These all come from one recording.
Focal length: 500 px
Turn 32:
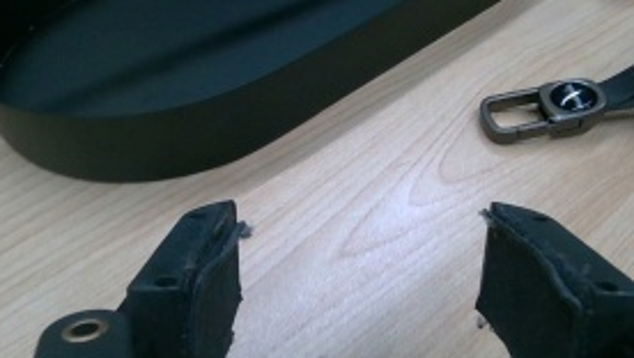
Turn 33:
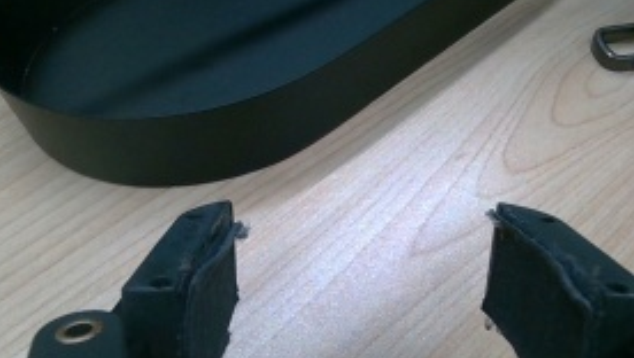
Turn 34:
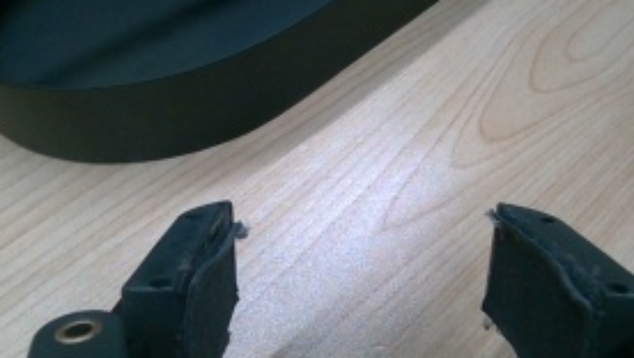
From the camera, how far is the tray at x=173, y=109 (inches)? 5.6 inches.
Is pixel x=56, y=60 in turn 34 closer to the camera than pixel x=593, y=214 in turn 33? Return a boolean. False
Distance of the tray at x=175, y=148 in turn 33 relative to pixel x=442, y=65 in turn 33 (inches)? 4.3 inches.
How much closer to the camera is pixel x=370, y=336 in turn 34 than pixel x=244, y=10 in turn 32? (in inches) 5.0 inches.
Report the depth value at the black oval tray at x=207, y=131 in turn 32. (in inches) 6.5 inches.
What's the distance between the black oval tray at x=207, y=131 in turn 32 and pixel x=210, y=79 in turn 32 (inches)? 2.1 inches.
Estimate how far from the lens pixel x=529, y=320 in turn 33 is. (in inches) 3.2 inches.
